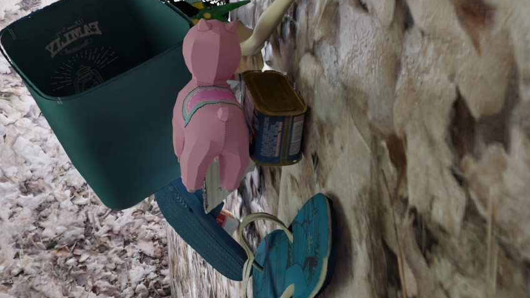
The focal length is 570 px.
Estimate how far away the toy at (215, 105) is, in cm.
56.5
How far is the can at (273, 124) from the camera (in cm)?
57.9
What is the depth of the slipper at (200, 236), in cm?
86.3
